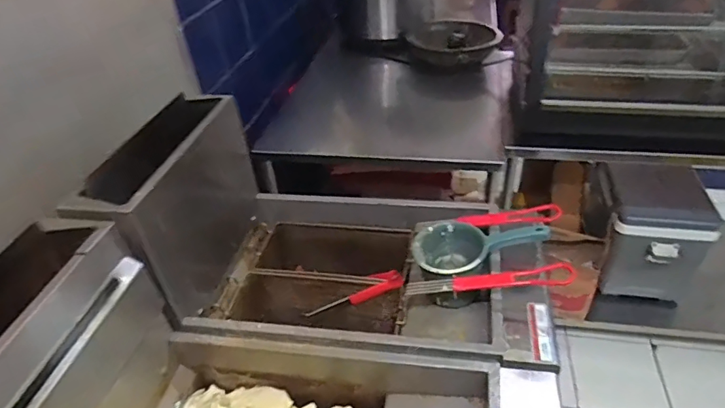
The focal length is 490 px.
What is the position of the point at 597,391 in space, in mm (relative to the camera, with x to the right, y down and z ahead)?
(815, 648, 1664)

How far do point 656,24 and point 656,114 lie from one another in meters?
0.238

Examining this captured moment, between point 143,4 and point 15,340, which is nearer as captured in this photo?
point 15,340

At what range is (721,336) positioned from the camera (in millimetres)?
1748

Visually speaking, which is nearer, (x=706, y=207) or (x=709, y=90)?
(x=709, y=90)

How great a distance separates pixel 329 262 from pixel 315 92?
1.306 m

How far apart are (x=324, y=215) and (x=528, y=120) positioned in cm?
62.0

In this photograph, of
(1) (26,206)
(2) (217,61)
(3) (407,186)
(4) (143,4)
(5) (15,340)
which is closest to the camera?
(5) (15,340)

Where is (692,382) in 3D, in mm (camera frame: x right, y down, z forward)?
(1157, 624, 1673)

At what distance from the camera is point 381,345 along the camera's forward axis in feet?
2.688

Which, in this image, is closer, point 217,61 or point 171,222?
point 171,222

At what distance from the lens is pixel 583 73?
1279 millimetres

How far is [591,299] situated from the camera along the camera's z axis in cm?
175.0

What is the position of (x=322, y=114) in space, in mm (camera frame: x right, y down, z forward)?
(-192, -437, 2400)

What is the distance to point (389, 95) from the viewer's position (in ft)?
7.396

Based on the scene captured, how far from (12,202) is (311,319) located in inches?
23.88

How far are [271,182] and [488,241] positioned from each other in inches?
31.75

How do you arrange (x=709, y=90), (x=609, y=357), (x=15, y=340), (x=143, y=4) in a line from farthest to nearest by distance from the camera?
(x=609, y=357)
(x=709, y=90)
(x=143, y=4)
(x=15, y=340)

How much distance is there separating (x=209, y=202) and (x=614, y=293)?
148.1 centimetres

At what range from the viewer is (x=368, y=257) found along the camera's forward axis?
1197mm

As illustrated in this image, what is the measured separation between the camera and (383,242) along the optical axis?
3.847 feet

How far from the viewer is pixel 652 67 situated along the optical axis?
1246mm

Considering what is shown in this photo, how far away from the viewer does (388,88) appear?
2.228 m
